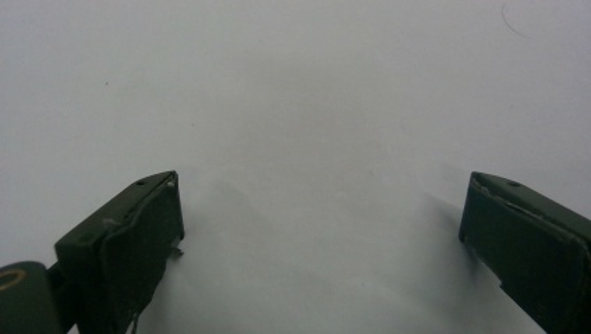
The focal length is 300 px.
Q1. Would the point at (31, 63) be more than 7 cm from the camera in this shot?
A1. Yes

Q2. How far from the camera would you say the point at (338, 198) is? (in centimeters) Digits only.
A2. 11.1

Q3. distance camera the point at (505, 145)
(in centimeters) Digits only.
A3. 12.3

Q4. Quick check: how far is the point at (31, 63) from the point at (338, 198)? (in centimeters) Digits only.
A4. 14.9

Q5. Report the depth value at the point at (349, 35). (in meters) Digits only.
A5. 0.148

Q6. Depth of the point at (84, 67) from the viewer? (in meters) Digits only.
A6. 0.135

